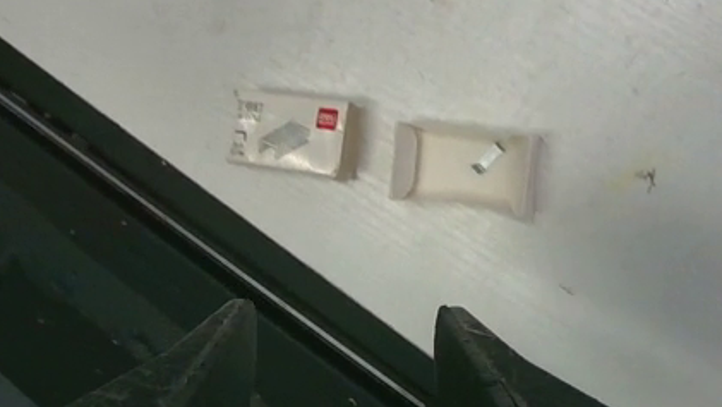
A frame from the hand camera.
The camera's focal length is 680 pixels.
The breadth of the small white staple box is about 3cm.
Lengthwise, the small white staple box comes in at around 5cm.
